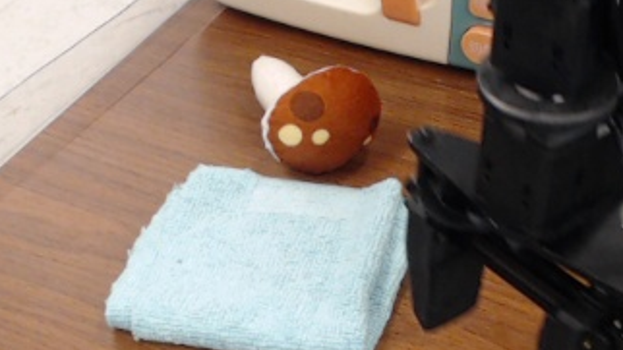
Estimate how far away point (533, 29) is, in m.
0.312
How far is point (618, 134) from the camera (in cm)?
34.6
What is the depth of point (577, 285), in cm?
36.1
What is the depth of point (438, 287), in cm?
40.2
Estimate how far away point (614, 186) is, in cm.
36.1
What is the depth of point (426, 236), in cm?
38.5
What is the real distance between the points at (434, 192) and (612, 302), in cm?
7.5
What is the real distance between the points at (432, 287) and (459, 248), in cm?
1.6
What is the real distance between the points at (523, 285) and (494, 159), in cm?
4.5
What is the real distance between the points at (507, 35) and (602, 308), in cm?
8.4
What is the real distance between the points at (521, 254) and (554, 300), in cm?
2.0
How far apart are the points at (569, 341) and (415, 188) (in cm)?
8.3
